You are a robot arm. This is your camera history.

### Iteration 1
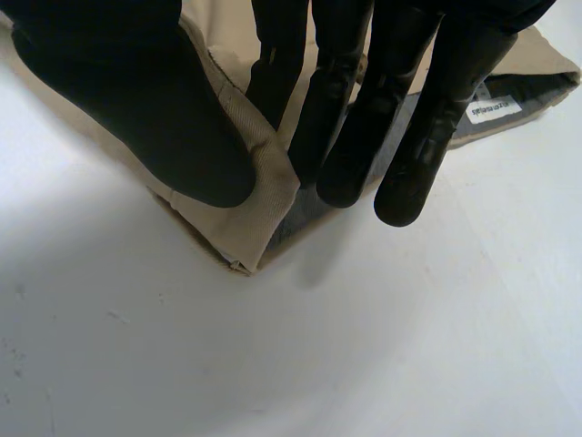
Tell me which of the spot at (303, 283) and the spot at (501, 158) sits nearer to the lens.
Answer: the spot at (303, 283)
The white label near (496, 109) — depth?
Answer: approx. 0.276 m
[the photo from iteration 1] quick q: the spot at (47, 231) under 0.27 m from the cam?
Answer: yes
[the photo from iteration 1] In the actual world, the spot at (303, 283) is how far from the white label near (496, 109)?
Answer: approx. 0.220 m

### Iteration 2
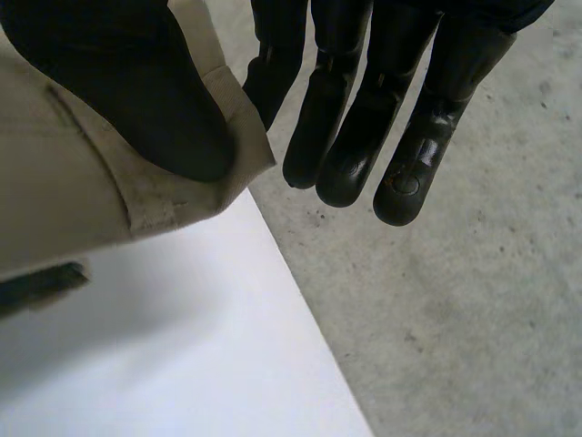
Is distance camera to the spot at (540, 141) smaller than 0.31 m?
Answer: no
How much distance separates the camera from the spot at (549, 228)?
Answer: approx. 0.442 m
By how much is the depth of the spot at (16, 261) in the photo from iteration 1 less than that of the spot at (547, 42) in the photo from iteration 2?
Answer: 0.312 m
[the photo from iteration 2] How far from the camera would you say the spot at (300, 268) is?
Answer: approx. 0.537 m
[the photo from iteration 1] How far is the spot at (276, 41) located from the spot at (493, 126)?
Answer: approx. 0.203 m
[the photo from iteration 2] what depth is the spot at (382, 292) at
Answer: approx. 0.502 m
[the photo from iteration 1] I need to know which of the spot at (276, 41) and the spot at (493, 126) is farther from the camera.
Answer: the spot at (493, 126)
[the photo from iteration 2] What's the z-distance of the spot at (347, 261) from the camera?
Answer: approx. 0.517 m
